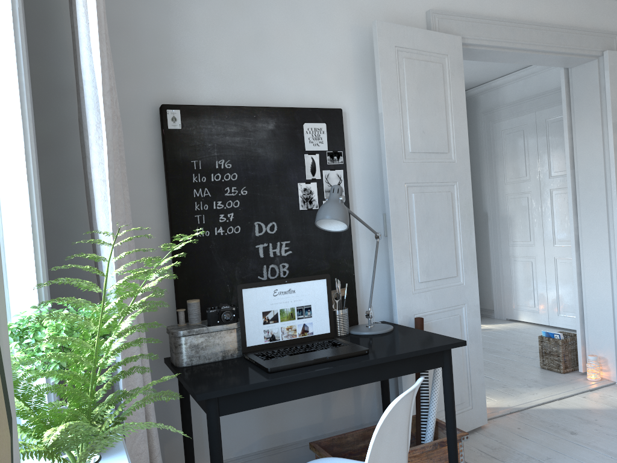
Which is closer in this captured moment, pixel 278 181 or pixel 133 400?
pixel 133 400

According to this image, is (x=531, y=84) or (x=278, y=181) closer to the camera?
(x=278, y=181)

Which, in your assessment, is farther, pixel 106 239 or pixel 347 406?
pixel 347 406

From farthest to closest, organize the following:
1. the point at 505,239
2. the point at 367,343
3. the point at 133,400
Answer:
the point at 505,239 > the point at 367,343 > the point at 133,400

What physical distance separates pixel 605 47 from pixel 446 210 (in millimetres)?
1870

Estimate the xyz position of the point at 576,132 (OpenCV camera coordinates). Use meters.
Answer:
(1.99, -0.81, 3.97)

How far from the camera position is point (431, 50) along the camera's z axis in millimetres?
3024

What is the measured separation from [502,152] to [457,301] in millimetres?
3654

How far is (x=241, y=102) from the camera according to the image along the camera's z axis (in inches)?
106

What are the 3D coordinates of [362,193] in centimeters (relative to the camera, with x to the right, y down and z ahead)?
(30, -26, 297)

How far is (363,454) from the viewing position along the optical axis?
2.61m

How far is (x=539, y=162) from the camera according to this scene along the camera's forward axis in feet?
18.8

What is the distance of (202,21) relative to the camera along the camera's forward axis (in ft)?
8.53

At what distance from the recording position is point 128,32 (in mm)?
2458

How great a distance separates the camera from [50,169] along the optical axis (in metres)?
2.32

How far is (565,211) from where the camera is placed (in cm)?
548

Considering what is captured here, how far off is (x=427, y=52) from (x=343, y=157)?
2.62ft

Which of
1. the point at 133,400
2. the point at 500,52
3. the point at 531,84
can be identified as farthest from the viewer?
the point at 531,84

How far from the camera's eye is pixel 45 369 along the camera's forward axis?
4.22 ft

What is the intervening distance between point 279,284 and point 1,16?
54.8 inches

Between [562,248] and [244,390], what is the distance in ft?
15.4

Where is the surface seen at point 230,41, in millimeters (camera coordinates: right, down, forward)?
(-388, -995, 2659)

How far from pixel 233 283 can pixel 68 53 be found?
1.27 meters
